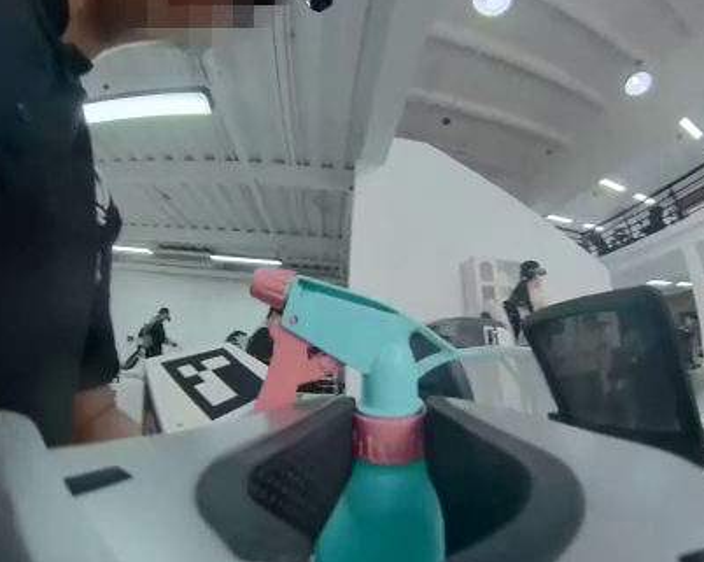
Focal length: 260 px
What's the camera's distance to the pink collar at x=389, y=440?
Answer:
~9.9 cm
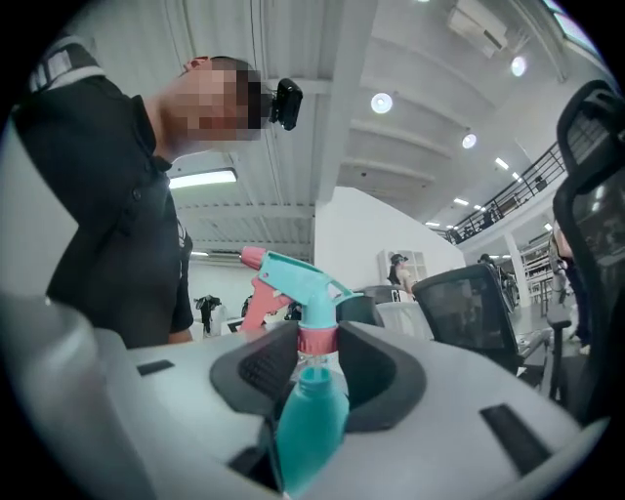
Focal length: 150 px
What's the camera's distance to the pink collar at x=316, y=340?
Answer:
~9.7 cm
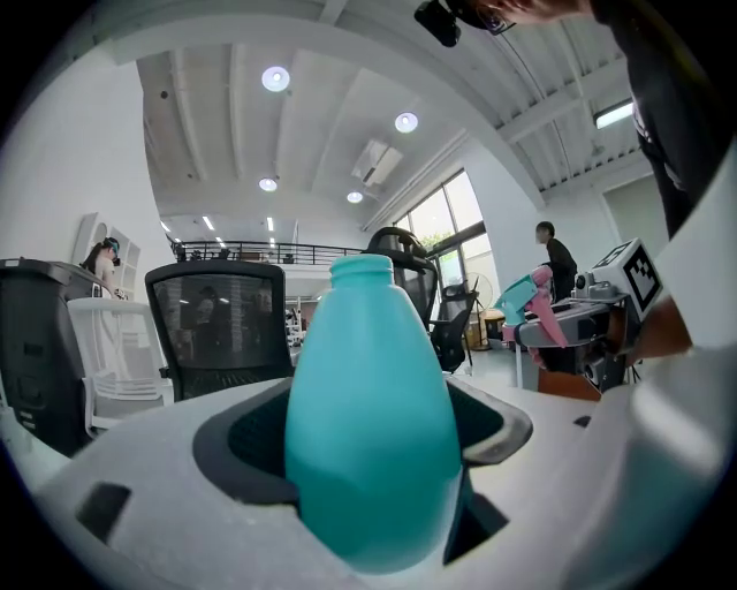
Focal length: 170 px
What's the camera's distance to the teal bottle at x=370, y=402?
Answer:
~6.7 cm
